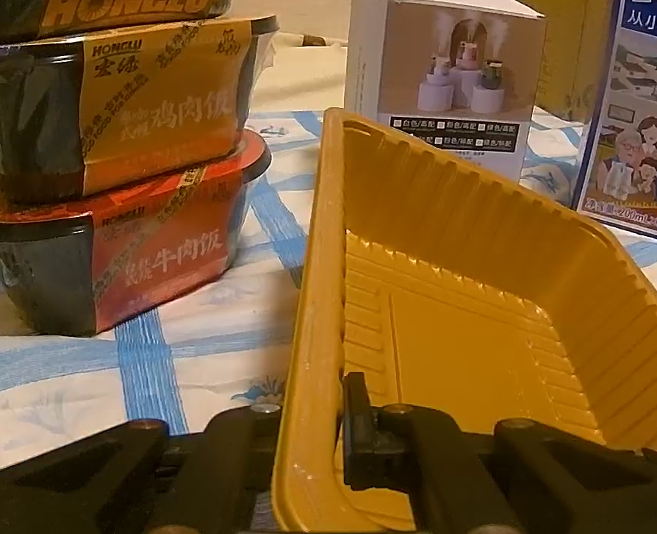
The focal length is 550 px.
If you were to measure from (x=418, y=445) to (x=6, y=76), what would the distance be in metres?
0.23

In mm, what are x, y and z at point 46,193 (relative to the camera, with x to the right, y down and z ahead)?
(-144, -37, 253)

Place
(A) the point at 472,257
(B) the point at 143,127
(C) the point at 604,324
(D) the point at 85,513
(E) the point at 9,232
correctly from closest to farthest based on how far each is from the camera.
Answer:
1. (D) the point at 85,513
2. (E) the point at 9,232
3. (B) the point at 143,127
4. (C) the point at 604,324
5. (A) the point at 472,257

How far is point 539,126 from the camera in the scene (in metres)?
0.73

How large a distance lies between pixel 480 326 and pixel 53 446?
0.23 metres

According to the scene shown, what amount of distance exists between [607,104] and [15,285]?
476mm

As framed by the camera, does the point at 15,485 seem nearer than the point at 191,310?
Yes

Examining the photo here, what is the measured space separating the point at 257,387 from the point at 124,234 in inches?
4.18

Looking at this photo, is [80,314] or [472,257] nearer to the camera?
[80,314]

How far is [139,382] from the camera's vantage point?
26.7 centimetres

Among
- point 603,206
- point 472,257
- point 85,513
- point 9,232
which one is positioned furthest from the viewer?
point 603,206

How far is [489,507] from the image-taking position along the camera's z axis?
0.220 ft

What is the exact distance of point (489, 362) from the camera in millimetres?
273

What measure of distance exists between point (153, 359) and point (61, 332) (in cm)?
6.2

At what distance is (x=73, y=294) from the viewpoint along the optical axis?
27.5 cm

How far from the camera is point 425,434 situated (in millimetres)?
93

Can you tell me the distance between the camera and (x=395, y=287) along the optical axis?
0.982 ft

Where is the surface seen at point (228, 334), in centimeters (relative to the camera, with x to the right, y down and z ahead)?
(-5.7, 3.8, 30.9)

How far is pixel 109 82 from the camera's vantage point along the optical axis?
235mm

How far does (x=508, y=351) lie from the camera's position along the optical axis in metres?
0.29

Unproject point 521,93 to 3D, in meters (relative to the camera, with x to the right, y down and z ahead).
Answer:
(0.152, -0.136, 0.398)

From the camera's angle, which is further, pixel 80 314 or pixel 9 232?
pixel 80 314

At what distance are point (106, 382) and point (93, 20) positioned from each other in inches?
7.09
